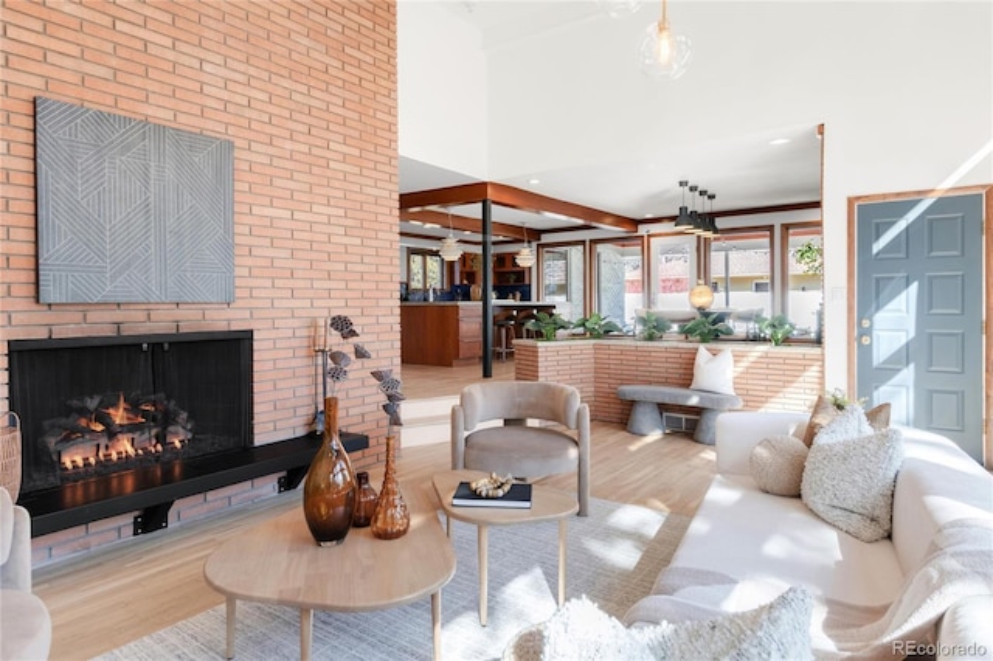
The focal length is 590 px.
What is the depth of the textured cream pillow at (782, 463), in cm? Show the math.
Edge pixels: (778, 436), (778, 496)
Physical span ~ 25.7 cm
Span in the image = 496 - 436 = 60 px
Depth = focal length * physical span / span in the image = 590 * 25.7 / 60 = 252.7 cm
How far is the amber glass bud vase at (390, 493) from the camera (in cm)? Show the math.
Edge pixels: (394, 437), (377, 538)
Physical span ~ 36.2 cm
Span in the image = sqrt((394 - 377)**2 + (538 - 437)**2) = 102 px
Depth = focal length * physical span / span in the image = 590 * 36.2 / 102 = 209.4 cm
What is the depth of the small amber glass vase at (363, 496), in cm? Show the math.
Edge pixels: (367, 471), (363, 527)
Physical span ~ 21.1 cm
Span in the image = sqrt((367 - 363)**2 + (527 - 471)**2) = 56 px
Depth = focal length * physical span / span in the image = 590 * 21.1 / 56 = 222.3 cm
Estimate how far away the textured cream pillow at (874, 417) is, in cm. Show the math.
Edge pixels: (804, 429), (890, 407)
Physical span ~ 39.1 cm
Span in the image = sqrt((890 - 804)**2 + (429 - 407)**2) = 89 px
Depth = focal length * physical span / span in the image = 590 * 39.1 / 89 = 259.2 cm
